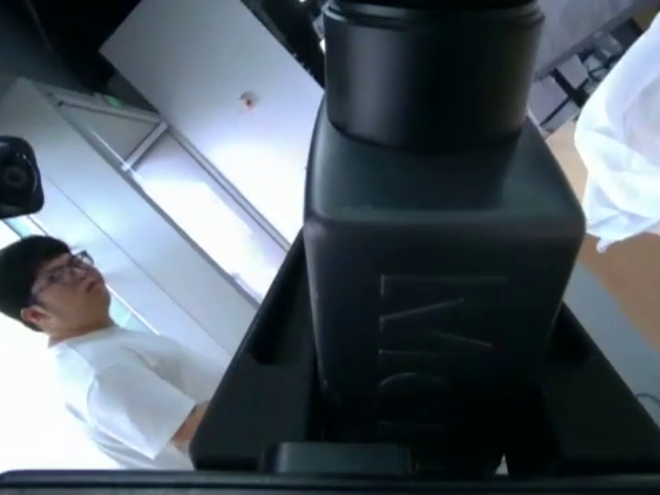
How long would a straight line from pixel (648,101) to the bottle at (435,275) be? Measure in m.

0.52 meters

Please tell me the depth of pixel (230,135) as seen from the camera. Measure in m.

3.69 meters

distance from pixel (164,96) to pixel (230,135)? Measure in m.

0.63 meters

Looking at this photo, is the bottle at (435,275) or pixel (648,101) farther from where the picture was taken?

Pixel (648,101)

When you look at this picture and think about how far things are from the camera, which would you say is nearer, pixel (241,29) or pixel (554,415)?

Pixel (554,415)

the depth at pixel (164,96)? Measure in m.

3.76 meters

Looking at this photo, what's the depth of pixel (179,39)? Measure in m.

3.74 meters

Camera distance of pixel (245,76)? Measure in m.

3.68 meters

